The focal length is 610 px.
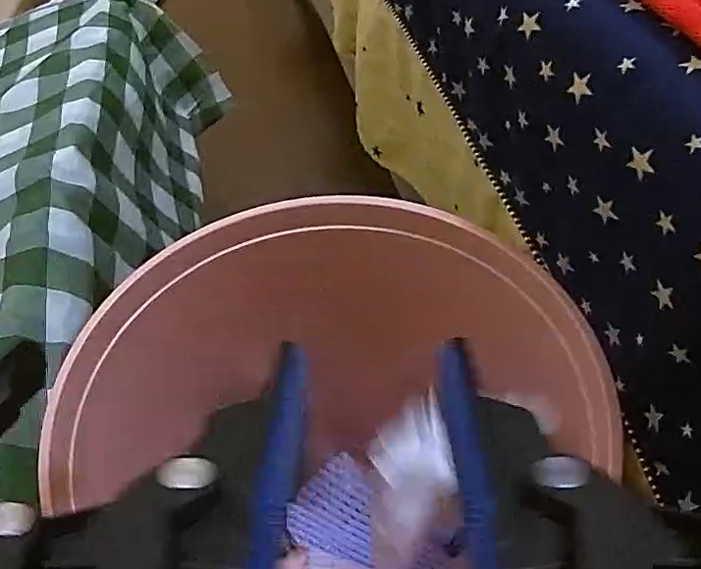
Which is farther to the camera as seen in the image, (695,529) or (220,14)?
(220,14)

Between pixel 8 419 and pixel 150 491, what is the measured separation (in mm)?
111

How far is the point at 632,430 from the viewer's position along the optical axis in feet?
0.72

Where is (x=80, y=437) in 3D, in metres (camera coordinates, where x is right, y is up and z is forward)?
(-0.126, -0.074, 0.258)

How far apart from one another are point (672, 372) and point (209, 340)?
0.777ft

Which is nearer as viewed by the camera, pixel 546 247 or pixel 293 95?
pixel 546 247

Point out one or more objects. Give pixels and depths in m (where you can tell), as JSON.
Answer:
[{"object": "crumpled white paper", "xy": [415, 454]}, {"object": "bin", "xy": [330, 210], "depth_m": 0.314}]

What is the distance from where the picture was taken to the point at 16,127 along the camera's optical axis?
38.9cm

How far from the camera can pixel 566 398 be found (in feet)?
0.84

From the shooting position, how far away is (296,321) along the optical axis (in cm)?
34.9

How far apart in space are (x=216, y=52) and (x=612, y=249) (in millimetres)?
1053

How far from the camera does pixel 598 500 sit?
7.4 cm

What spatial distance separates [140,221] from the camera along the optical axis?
0.41 m

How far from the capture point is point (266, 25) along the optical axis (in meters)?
1.15

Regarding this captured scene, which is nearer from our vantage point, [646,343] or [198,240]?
[646,343]

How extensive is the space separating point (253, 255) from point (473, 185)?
0.13m

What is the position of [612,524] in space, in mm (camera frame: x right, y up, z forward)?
(33, -32, 69)

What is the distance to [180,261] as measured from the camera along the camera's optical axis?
307mm
